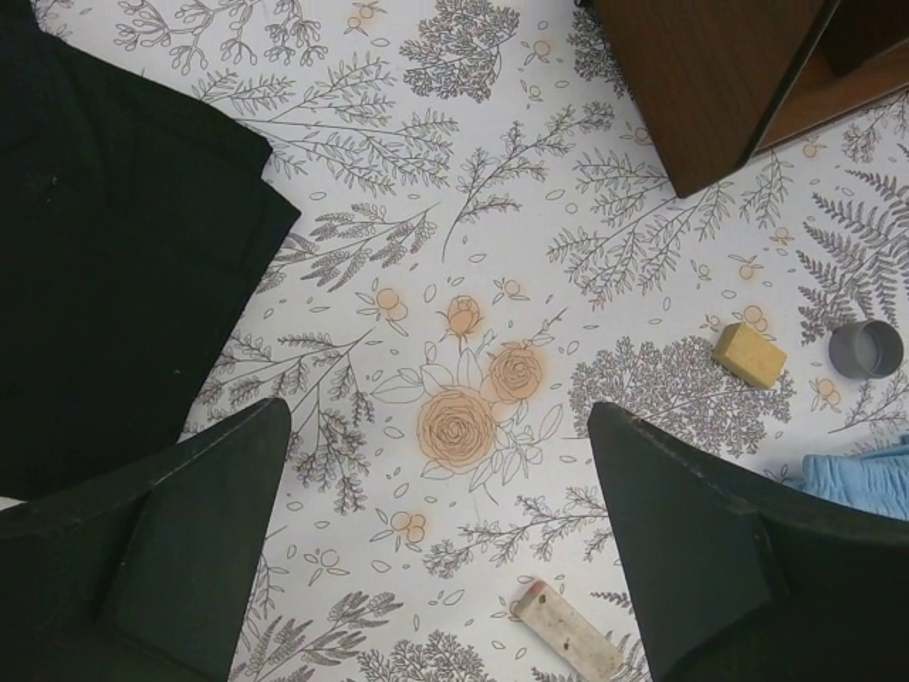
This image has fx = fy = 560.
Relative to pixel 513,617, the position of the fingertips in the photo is higher.
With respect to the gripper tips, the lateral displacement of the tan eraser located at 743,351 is 16cm to the right.
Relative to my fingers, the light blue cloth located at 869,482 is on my right.
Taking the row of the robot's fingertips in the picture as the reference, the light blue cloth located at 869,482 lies below it.
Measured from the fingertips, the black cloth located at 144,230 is 18cm away.
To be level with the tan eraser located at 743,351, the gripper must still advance 10cm.
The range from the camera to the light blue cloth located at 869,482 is 26cm.
